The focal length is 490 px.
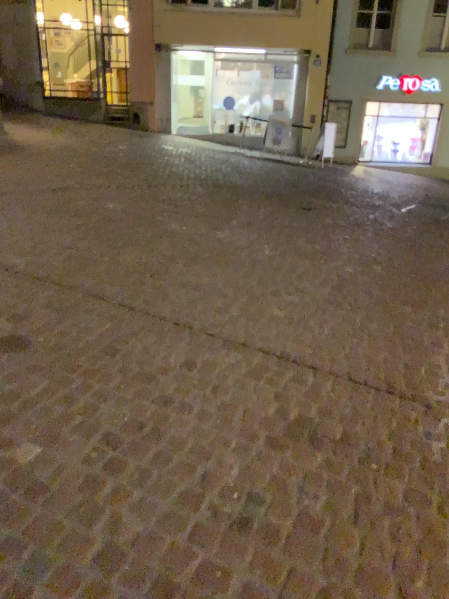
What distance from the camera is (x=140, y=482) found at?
1.69 meters

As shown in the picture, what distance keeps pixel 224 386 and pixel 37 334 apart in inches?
40.4

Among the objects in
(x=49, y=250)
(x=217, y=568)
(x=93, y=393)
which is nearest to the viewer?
(x=217, y=568)

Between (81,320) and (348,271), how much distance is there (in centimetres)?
240

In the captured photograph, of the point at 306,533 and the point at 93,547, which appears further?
the point at 306,533

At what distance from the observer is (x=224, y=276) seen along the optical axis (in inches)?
146

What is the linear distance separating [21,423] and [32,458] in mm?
219

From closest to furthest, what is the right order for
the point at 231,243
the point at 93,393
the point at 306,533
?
the point at 306,533, the point at 93,393, the point at 231,243

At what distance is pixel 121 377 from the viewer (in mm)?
2271

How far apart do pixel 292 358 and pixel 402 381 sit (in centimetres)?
58

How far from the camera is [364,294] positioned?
12.2ft

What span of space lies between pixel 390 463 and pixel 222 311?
1.46 meters

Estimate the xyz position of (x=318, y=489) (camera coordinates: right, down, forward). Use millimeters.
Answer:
(337, 699, 1746)

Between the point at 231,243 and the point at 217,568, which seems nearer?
the point at 217,568

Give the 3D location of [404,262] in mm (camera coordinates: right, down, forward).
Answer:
(1731, -295, 4684)

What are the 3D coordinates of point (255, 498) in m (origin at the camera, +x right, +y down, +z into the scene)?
(0.11, 0.70, 1.67)

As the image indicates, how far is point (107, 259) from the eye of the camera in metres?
3.71

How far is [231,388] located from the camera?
229 centimetres

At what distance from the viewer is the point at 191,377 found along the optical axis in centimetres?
234

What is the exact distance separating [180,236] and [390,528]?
334 centimetres

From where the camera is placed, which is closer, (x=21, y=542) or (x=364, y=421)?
(x=21, y=542)

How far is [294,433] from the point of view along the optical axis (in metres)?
2.03

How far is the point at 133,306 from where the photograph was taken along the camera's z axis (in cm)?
299
